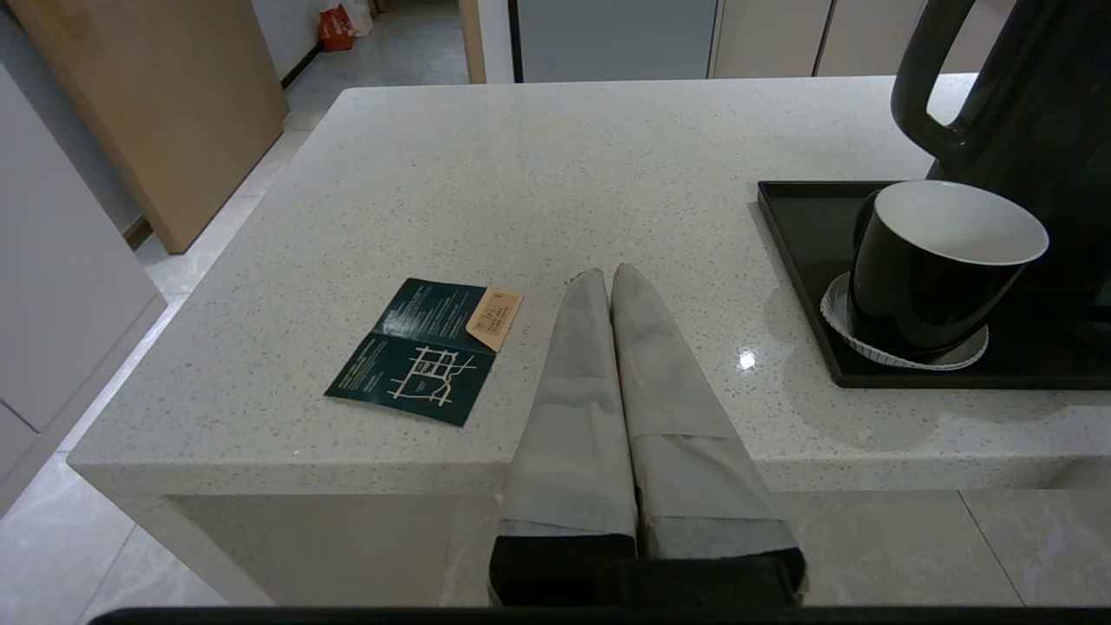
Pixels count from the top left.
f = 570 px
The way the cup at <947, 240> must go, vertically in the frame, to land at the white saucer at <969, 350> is down.
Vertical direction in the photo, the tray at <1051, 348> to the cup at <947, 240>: up.
